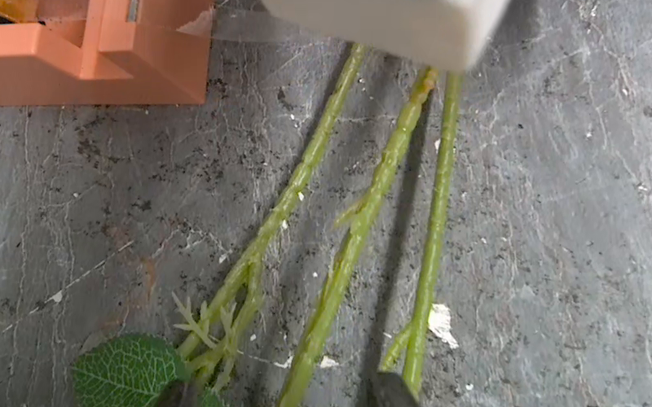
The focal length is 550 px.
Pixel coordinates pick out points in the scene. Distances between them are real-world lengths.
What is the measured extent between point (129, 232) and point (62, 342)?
45 millimetres

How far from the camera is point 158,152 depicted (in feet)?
0.69

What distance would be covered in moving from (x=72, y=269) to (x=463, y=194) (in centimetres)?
14.8

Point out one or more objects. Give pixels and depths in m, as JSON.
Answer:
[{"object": "small orange block-shaped tape dispenser", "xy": [23, 61], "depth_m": 0.167}]

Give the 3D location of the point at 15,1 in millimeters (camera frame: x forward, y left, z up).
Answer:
(170, 106, 64)

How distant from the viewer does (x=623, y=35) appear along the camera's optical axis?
0.18 m

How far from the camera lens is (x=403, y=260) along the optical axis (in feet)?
0.62

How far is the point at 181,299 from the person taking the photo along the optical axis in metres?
0.20

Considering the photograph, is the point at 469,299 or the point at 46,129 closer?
the point at 469,299

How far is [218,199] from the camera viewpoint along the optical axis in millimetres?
204

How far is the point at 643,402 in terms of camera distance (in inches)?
6.89

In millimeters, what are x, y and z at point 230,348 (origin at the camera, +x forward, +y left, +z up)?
(195, 33, -45)

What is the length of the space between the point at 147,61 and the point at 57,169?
3.20 inches

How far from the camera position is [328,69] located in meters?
0.20

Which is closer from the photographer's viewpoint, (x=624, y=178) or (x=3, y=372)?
(x=624, y=178)

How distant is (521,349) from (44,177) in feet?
0.61

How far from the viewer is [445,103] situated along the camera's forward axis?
19.2 cm
